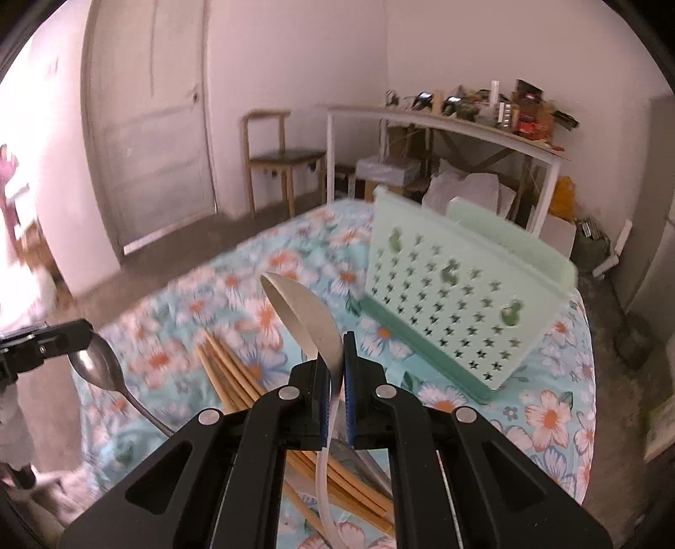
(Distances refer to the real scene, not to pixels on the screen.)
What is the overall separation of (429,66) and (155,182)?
2383 millimetres

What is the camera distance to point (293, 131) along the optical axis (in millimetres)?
1661

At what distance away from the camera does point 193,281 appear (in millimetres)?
319

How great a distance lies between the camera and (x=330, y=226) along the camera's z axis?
0.44 m

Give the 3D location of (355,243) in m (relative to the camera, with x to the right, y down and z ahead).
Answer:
(0.031, -0.053, 0.381)

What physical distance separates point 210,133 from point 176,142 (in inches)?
9.42

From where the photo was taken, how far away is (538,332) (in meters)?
0.14

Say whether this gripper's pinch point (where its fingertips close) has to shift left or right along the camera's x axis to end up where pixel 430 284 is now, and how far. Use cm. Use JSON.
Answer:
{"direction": "right", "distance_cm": 8.0}

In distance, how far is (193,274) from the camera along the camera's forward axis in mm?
338

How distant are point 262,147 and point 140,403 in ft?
5.64

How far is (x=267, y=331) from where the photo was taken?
26.1cm

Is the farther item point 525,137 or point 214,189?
point 214,189

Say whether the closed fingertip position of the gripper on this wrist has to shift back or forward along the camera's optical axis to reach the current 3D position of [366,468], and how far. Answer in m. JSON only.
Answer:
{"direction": "forward", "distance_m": 0.023}

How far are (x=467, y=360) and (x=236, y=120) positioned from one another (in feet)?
5.75

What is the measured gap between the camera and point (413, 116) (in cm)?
89.4

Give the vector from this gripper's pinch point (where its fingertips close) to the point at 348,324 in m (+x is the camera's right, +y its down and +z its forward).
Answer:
(0.014, 0.011, 0.148)

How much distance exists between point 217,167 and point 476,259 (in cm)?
177.0

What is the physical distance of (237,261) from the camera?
367mm

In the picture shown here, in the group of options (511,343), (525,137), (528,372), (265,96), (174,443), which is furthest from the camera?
(265,96)

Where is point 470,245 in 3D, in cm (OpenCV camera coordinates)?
(9.6, -2.4, 16.5)

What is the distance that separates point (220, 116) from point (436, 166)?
55.92 inches

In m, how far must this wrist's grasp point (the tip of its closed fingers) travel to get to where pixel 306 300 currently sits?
0.04

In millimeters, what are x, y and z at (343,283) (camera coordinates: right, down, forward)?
(11, 5, 318)

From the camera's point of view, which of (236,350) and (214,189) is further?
(214,189)

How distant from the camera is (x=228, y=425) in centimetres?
6.7

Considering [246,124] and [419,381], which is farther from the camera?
[246,124]

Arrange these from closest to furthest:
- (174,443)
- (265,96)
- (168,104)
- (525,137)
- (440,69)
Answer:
(174,443) < (525,137) < (168,104) < (265,96) < (440,69)
